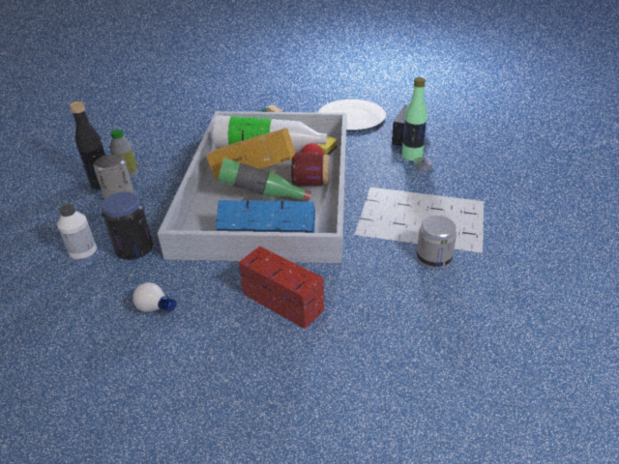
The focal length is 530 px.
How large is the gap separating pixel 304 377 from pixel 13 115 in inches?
57.62

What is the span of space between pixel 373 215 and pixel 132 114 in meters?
0.959

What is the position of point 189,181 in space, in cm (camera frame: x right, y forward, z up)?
(-30.1, 134.7, 12.7)

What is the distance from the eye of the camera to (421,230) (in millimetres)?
1140

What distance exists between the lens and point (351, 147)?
62.67 inches

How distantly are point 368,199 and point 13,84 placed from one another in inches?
58.62

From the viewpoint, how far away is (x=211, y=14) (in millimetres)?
2678

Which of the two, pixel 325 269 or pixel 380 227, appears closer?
pixel 325 269

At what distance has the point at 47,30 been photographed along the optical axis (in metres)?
2.532

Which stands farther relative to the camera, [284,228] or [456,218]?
[456,218]

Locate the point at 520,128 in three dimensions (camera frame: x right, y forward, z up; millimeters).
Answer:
(671, 1660, 330)

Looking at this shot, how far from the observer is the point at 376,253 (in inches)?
47.43

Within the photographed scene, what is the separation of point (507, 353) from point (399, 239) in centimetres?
37.5

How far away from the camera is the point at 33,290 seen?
1.149 meters

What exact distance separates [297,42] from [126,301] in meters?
1.599

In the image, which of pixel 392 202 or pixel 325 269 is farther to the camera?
pixel 392 202

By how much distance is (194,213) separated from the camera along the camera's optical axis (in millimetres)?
1346

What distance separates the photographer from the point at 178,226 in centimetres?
127.1

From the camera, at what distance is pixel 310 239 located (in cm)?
114.8

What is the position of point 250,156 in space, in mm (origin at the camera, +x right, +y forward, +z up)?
(-149, 1349, 191)

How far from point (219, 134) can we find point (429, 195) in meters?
0.598
